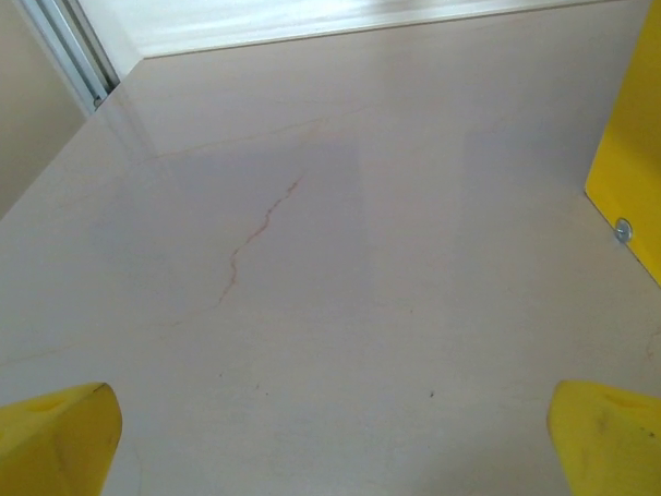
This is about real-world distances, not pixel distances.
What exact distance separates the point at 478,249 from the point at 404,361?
0.226ft

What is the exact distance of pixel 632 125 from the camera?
17.9cm

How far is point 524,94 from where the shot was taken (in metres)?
0.29

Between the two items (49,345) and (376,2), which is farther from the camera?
(376,2)

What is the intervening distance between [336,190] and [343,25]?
24.1cm

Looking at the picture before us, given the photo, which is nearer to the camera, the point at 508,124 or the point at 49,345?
the point at 49,345

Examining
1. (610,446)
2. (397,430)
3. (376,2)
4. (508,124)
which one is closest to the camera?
(610,446)

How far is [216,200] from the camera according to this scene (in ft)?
0.86

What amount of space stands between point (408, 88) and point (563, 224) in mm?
162

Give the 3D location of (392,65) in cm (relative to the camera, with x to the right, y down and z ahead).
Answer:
(5.0, -14.7, 34.5)

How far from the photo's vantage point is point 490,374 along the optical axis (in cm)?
16.4

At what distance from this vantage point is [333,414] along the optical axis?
0.16m

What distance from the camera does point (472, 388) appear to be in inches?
6.36

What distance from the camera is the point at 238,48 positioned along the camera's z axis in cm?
42.6

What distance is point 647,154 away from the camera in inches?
6.79

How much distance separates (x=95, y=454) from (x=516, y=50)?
1.200 ft

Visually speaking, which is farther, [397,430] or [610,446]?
[397,430]

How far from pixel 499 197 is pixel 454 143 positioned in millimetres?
54

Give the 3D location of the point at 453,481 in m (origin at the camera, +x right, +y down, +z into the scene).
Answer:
(0.041, 0.077, 0.142)

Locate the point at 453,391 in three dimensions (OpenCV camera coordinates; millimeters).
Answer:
(46, 54, 162)

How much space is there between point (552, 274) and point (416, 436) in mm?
95

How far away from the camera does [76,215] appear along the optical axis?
0.906 feet

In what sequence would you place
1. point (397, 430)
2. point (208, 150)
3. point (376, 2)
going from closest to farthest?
point (397, 430) → point (208, 150) → point (376, 2)
